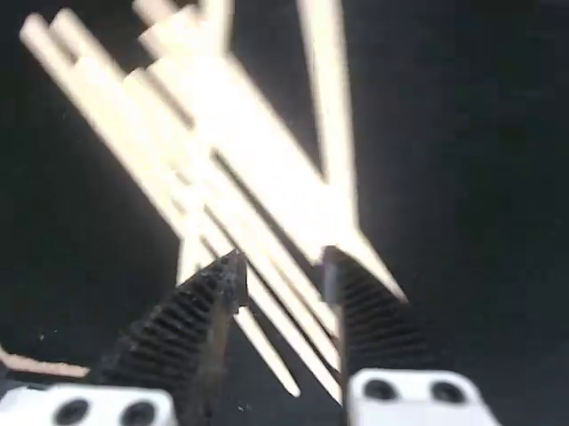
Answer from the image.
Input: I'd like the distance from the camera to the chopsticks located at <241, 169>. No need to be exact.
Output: 16 centimeters
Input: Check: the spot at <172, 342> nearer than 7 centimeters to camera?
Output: no
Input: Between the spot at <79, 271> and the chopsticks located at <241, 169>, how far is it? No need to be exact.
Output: 9 centimeters
